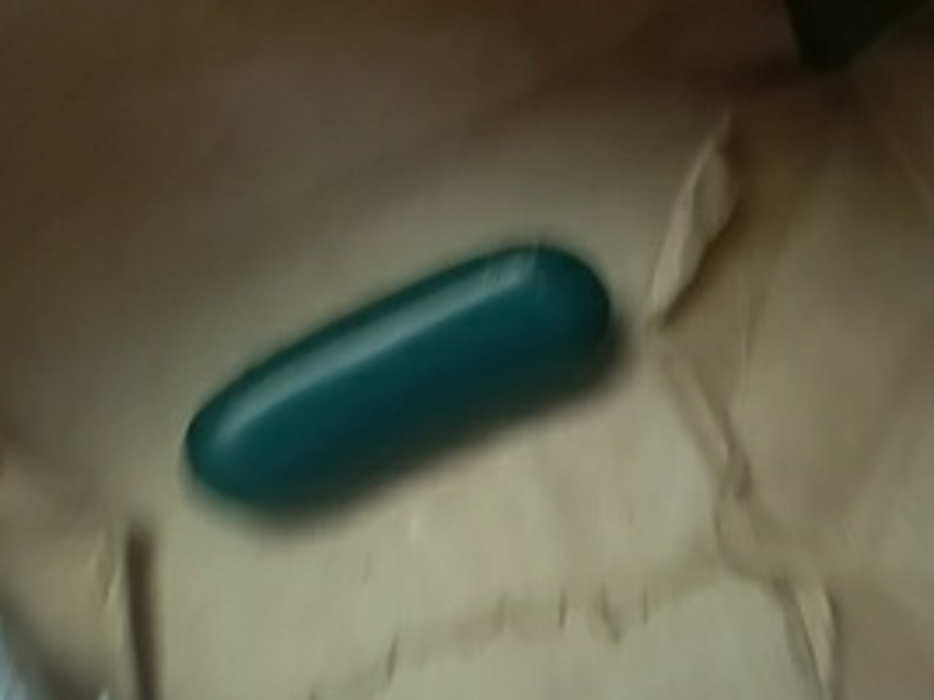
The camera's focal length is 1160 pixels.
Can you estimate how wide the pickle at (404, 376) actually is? 2.6 cm
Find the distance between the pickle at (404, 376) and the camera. 18.4 cm
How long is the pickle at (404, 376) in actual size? 7.4 cm
